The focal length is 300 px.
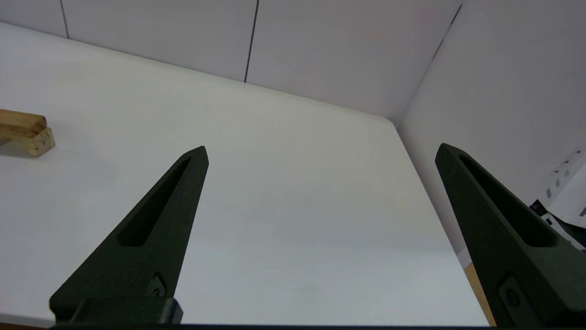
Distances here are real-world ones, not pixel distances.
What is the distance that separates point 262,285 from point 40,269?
0.611 ft

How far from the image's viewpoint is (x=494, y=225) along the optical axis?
0.278ft

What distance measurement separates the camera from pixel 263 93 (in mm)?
648

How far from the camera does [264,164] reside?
437 millimetres

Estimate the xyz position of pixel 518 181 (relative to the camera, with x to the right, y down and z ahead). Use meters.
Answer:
(0.279, 0.018, 0.366)

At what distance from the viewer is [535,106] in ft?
1.20

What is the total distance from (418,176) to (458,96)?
155 mm

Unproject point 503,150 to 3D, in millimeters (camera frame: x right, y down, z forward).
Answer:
(282, -22, 394)

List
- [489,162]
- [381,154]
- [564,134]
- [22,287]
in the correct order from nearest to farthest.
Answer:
[22,287] → [564,134] → [489,162] → [381,154]

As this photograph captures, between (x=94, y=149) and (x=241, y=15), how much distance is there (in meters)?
0.36

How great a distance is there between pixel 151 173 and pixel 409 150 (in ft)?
1.65

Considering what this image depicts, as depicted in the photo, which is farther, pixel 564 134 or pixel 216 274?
pixel 564 134

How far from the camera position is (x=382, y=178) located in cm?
48.9

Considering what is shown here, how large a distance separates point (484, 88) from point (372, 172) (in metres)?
0.21

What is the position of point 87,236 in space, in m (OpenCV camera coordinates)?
(-0.195, 0.066, 0.276)

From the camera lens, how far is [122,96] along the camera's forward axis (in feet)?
1.62

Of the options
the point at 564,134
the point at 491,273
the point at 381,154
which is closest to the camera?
the point at 491,273

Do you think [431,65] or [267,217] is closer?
[267,217]

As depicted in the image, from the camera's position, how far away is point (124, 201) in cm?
32.0

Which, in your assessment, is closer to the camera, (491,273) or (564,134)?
(491,273)

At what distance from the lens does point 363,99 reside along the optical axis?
65.9 cm

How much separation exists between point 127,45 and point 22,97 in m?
0.24

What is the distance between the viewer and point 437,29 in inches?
22.53
